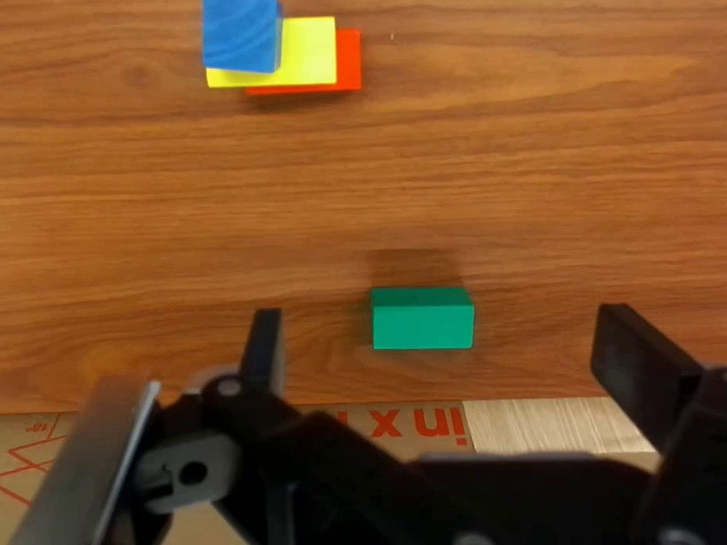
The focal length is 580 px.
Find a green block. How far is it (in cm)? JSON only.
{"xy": [423, 316], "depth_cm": 35.0}
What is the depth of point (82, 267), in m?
0.369
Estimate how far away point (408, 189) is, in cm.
34.8
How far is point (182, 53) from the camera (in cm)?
32.1
